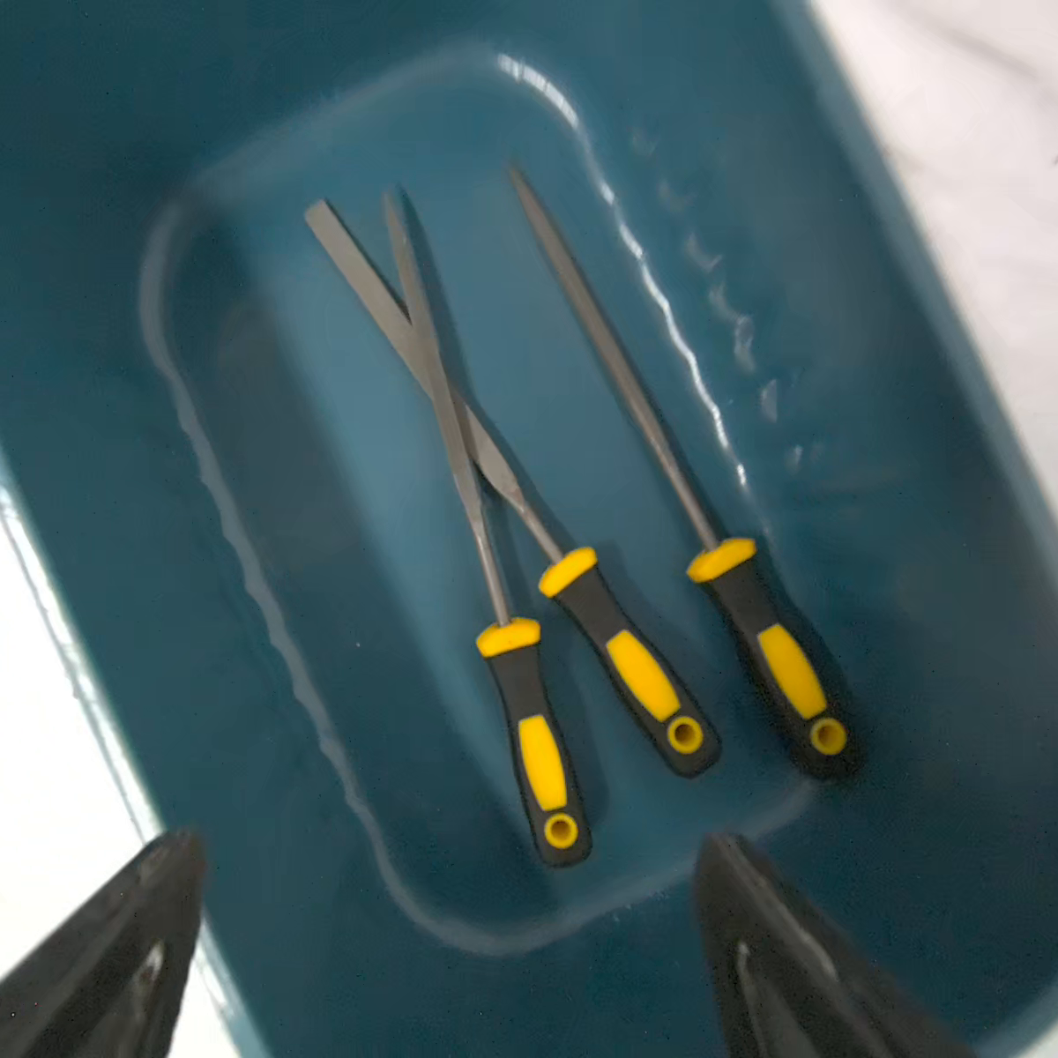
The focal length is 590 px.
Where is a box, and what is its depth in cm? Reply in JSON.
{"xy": [38, 460], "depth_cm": 11.5}
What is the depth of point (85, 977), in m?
0.066
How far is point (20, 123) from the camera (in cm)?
12.8
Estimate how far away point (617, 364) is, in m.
0.161
